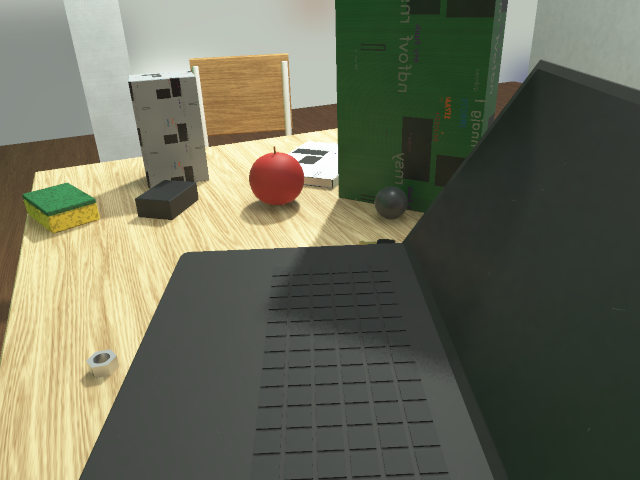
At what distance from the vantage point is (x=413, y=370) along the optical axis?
0.367 meters

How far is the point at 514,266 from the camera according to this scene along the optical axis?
14.15 inches

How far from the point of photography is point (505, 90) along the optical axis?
568.7 centimetres

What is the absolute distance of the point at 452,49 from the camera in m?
0.551

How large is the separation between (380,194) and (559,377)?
1.201ft

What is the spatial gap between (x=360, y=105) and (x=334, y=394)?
39.2 centimetres

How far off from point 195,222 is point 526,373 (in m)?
0.450

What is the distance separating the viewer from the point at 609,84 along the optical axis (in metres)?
0.363

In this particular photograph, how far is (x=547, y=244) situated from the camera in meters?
0.340

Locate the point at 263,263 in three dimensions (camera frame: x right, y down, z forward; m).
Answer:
(-0.057, 0.024, 0.518)

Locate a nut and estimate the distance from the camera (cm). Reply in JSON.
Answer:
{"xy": [102, 363], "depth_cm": 38.9}

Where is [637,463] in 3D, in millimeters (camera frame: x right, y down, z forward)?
(135, 95, 220)

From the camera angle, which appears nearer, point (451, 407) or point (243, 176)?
point (451, 407)

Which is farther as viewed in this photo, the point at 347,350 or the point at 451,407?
the point at 347,350

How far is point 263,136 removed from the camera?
4281 millimetres

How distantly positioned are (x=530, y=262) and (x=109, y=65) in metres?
1.619

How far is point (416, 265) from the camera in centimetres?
49.5

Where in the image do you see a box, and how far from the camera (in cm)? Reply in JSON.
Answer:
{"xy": [169, 126], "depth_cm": 73.2}

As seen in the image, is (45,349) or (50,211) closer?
(45,349)
